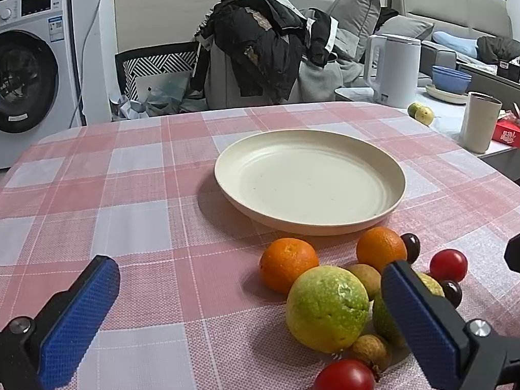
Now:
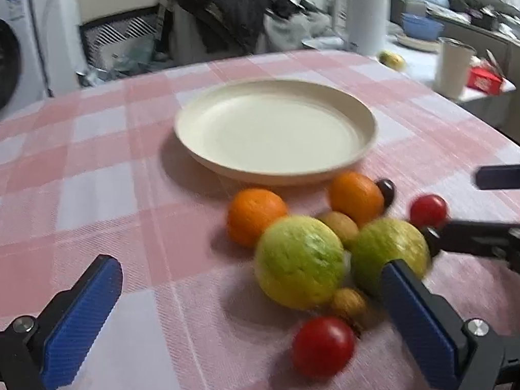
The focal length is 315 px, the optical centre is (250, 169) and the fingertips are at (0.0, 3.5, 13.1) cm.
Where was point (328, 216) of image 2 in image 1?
[356, 267]
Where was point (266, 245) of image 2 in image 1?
[298, 291]
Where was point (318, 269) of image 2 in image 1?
[344, 315]
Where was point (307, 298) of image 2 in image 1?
[332, 342]
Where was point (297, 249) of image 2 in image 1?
[327, 295]
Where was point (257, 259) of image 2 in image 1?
[288, 303]
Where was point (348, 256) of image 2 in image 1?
[372, 304]
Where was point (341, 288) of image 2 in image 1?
[364, 334]
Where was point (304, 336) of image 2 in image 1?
[325, 376]
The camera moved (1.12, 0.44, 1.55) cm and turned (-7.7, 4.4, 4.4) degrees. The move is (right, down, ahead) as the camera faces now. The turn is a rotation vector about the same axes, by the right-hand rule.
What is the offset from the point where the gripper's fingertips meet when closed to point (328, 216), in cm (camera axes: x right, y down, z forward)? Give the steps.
Same point in image 1: (356, 267)
Lens distortion: too large to triangulate
Depth by eye: about 22.4 cm
Right of the camera: about 5.8 cm
Down from the camera: about 3.4 cm
Offset = (right, down, depth) - fingertips = (5.8, 3.4, 22.4) - (0.0, 3.5, 13.1) = (5.8, -0.1, 9.3) cm
Would the fingertips close on that exact spot? no
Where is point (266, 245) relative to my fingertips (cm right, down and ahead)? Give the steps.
Same point in image 1: (298, 291)
Lens distortion: too large to triangulate
Depth by eye: about 18.0 cm
Right of the camera = (x - centre x) * depth / focal length = (266 - 250) * 18.0 / 315 = 0.9 cm
Down from the camera = (y - centre y) * depth / focal length = (245 - 169) * 18.0 / 315 = 4.3 cm
Offset = (right, down, depth) - fingertips = (0.9, 4.3, 18.0) - (0.0, 3.5, 13.1) = (0.9, 0.8, 4.9) cm
Would the fingertips close on that exact spot? no
